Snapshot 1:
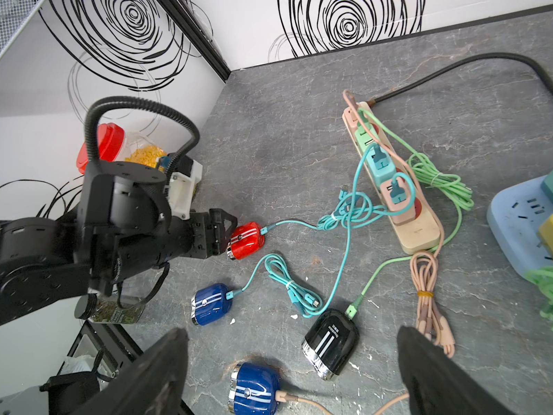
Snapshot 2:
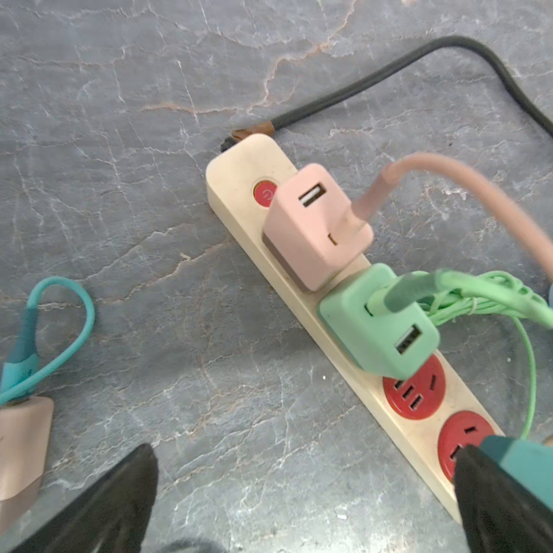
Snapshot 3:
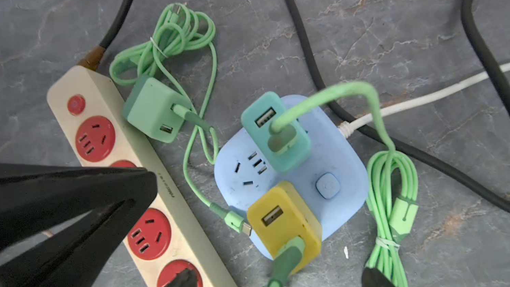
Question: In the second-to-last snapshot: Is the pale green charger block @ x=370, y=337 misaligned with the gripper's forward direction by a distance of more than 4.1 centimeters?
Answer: No

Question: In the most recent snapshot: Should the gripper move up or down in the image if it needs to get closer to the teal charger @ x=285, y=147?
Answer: Up

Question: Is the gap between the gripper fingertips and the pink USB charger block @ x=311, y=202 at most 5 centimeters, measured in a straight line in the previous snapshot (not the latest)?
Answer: No

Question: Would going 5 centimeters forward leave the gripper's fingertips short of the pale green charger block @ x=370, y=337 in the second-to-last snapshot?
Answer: No

